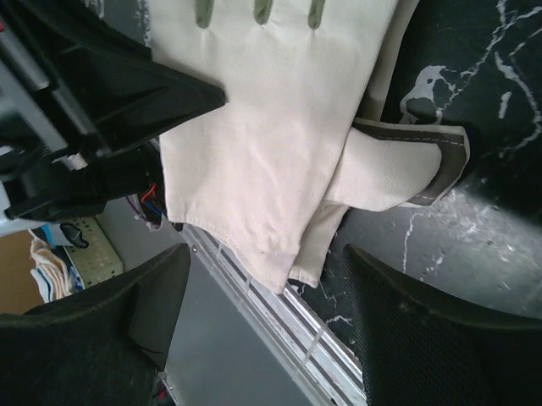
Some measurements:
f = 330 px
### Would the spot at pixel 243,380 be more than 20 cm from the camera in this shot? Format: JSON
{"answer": true}

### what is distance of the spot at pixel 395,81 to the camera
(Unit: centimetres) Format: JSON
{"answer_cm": 17.3}

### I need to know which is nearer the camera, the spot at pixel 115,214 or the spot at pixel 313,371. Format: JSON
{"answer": "spot at pixel 313,371"}

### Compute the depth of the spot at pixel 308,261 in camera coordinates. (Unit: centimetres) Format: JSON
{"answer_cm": 24.0}

